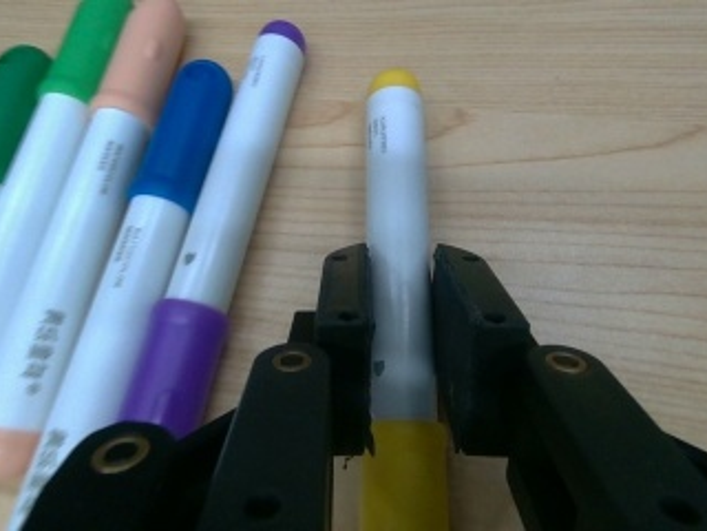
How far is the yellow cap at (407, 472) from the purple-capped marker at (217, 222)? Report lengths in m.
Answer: Around 0.068 m, point to point.
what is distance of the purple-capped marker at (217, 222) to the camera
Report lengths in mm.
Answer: The purple-capped marker at (217, 222) sits about 112 mm away.
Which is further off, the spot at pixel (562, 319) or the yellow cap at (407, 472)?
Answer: The spot at pixel (562, 319), it's more distant.
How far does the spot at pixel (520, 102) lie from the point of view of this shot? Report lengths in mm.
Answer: It's 139 mm away.
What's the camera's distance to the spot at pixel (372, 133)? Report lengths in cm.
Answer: Roughly 11.3 cm from the viewpoint.
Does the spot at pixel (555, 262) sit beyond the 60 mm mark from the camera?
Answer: Yep.
